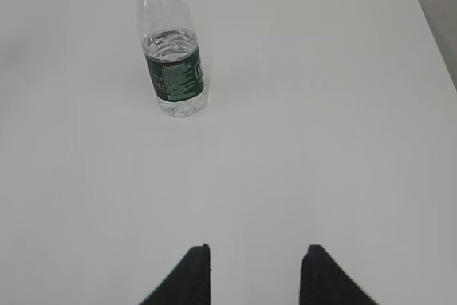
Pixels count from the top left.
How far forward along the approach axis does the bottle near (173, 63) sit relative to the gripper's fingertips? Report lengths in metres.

0.328 metres.

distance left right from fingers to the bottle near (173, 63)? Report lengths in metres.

Left by 0.078 metres.

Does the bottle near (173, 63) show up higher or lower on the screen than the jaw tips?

Higher.

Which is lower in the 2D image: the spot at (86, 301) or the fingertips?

The spot at (86, 301).

